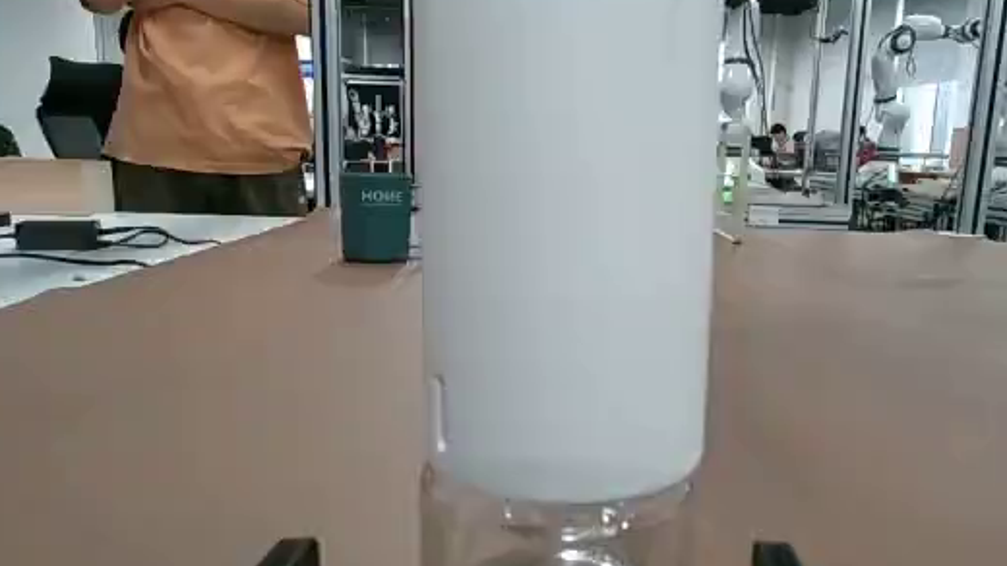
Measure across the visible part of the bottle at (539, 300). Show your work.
Physical size ≈ 5.6 cm
Endpoints: (425, 300), (709, 300)
Size in the image = 709 - 425 = 284 px
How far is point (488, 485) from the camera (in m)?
0.145
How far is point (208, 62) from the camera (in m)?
1.500
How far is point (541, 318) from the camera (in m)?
0.134
